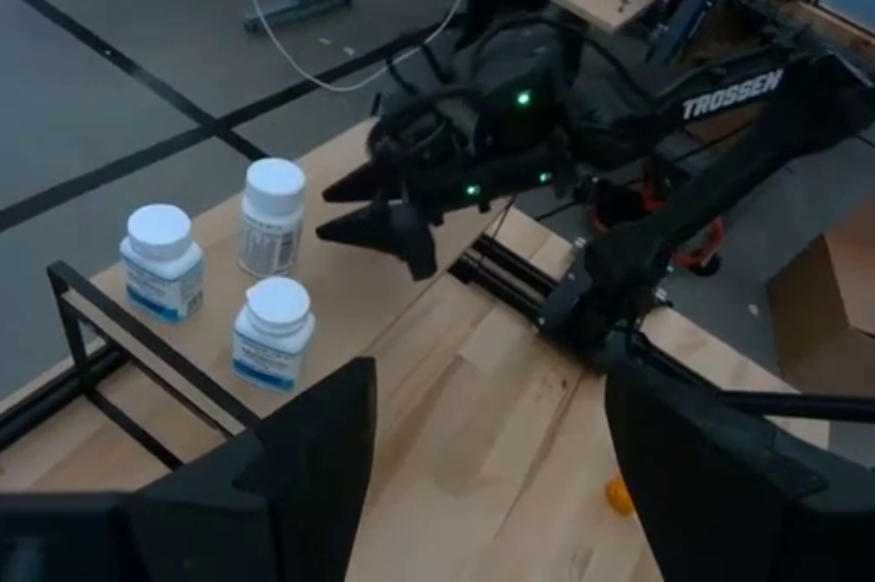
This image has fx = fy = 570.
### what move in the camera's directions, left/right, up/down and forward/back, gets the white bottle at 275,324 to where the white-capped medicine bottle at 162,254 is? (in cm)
left: 8.2, up: 4.6, forward: 1.9

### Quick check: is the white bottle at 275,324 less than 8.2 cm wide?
Yes

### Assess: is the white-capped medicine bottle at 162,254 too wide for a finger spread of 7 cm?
No

